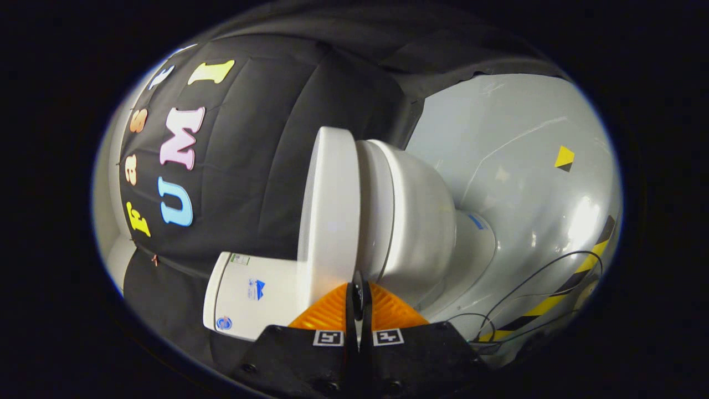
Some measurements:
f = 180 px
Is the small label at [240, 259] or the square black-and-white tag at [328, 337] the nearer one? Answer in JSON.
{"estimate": "square black-and-white tag"}
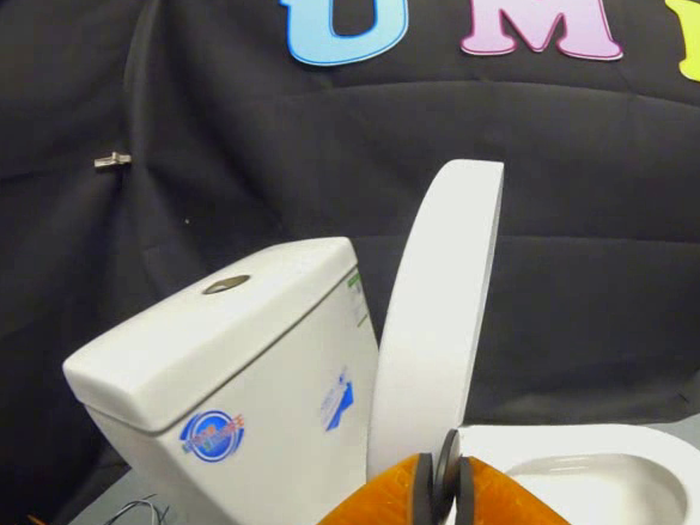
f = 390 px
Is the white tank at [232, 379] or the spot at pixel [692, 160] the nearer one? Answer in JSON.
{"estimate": "white tank at [232, 379]"}
